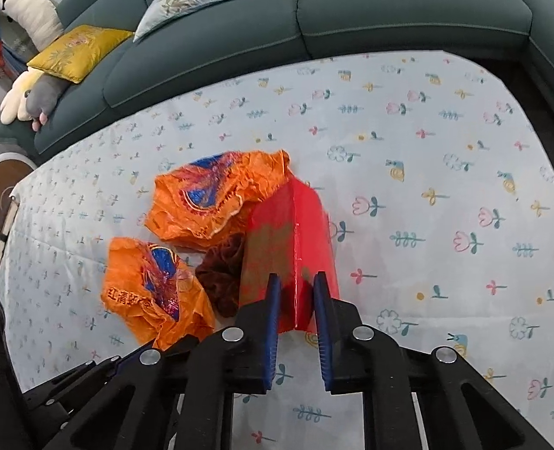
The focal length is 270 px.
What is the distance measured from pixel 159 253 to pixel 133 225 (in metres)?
0.090

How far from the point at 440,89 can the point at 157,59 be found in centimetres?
77.3

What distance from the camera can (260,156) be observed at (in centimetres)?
22.8

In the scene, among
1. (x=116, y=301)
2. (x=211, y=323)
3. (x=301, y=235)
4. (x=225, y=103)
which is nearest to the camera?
(x=301, y=235)

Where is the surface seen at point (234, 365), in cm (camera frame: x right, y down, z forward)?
(-1.3, 4.1, 7.2)

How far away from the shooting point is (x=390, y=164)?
19.8cm

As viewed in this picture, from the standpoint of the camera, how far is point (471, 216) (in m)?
0.160

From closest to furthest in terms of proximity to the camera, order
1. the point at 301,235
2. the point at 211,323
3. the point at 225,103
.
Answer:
the point at 301,235
the point at 211,323
the point at 225,103

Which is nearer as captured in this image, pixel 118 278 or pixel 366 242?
pixel 366 242

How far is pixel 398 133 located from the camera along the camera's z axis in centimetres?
20.7

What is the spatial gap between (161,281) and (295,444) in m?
0.159

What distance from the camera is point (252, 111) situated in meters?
0.276

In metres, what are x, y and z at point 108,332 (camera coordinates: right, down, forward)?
(-0.175, 0.111, 0.223)

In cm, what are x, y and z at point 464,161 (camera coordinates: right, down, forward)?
(15.1, -5.1, 17.7)

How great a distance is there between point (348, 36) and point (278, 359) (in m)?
0.702

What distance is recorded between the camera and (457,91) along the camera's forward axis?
205 millimetres

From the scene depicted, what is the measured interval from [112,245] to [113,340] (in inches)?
3.77

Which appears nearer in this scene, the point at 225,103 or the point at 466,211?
the point at 466,211

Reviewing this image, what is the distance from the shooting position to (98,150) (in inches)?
14.56

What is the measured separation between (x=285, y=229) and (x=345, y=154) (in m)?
0.106

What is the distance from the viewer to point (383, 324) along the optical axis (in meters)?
0.155

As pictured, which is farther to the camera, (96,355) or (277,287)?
(96,355)

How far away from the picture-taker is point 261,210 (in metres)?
0.173
